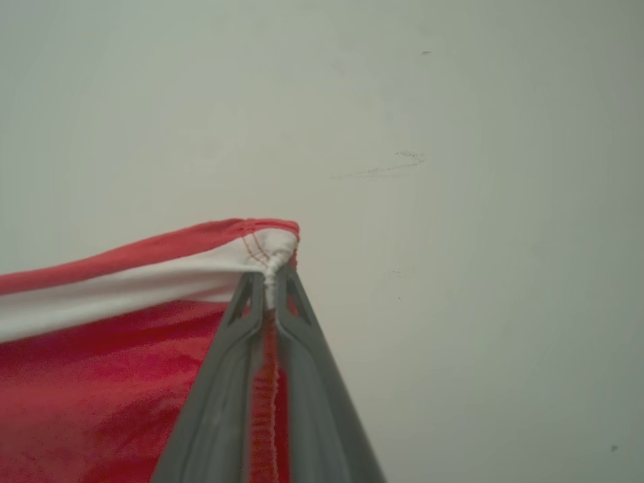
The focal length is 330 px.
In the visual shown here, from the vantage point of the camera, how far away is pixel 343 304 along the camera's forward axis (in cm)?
48.9

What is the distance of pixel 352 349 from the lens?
480 millimetres

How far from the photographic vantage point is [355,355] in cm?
47.7

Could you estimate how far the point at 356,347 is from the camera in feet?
1.570
